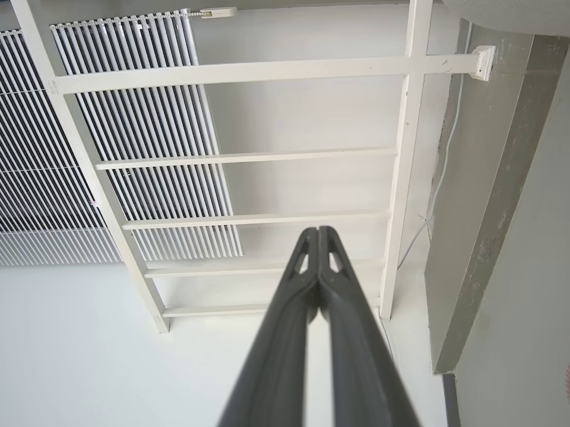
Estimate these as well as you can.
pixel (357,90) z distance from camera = 0.90 m
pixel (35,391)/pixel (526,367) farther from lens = Pixel (35,391)
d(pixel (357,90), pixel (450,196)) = 0.44 m
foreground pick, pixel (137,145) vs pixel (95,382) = Pixel (137,145)
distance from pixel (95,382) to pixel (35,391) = 0.25 m
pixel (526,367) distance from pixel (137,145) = 1.15 m
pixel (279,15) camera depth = 0.82 m
